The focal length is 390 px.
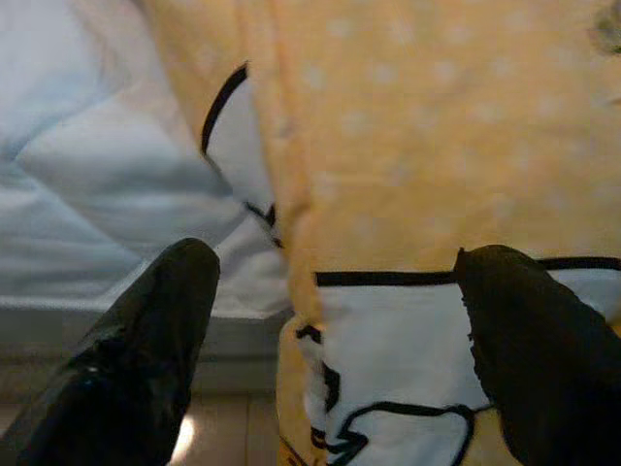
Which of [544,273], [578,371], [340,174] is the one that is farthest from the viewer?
[340,174]

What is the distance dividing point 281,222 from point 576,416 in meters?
0.133

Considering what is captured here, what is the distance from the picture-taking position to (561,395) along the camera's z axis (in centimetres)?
6.3

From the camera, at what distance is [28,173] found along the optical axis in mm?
227

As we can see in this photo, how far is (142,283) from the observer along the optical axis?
76mm

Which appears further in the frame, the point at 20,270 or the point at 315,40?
the point at 20,270

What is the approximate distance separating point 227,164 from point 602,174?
179 mm

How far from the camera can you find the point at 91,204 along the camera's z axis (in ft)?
0.773

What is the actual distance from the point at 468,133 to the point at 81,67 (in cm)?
22.2

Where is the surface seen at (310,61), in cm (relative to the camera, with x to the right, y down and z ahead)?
(0.1, -7.4, 17.5)

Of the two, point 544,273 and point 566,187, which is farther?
point 566,187

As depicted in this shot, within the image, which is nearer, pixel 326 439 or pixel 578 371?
pixel 578 371

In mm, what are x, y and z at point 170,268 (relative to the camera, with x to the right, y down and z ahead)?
(-29, 9, 82)

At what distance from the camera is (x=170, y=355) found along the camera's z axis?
6.9 cm

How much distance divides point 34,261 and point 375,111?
235 mm

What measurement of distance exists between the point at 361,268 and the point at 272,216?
0.193 ft

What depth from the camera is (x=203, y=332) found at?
8.4 cm

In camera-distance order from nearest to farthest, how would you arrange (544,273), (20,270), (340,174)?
(544,273) < (340,174) < (20,270)

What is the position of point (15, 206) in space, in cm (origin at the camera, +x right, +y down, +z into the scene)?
(-17.4, -1.2, 23.4)

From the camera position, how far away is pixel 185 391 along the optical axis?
2.87 inches

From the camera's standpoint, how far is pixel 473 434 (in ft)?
0.689

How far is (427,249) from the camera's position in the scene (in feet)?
0.571

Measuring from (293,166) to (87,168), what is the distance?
133 millimetres
